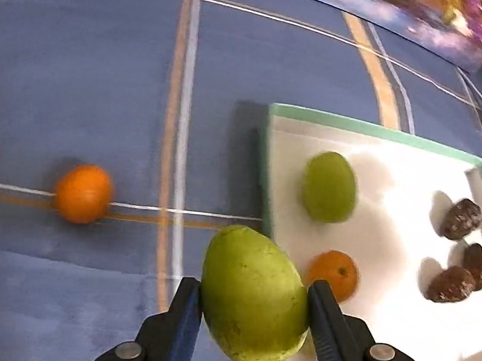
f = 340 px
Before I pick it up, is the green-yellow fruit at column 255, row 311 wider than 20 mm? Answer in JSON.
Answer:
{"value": true}
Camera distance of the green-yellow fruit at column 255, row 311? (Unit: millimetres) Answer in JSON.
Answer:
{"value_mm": 102}
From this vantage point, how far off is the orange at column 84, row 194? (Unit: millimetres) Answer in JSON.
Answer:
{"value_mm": 170}
